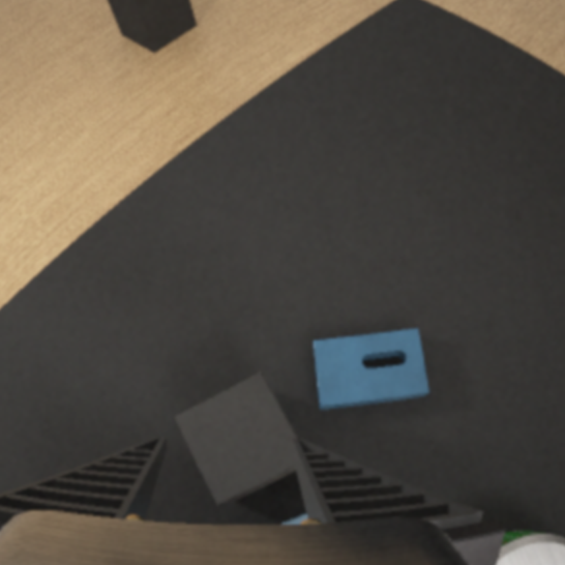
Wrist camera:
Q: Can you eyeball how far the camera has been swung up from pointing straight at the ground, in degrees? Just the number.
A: 25
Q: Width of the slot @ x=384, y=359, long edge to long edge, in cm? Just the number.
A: 0.9
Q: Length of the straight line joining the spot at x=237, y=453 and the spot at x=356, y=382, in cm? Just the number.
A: 8.1
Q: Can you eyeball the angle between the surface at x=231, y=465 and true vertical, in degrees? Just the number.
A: 90
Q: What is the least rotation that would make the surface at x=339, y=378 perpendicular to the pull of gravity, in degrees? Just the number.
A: 0
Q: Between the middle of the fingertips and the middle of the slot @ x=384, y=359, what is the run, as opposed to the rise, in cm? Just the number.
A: 8.8
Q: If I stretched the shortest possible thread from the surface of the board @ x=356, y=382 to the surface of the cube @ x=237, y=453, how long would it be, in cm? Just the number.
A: 1.9
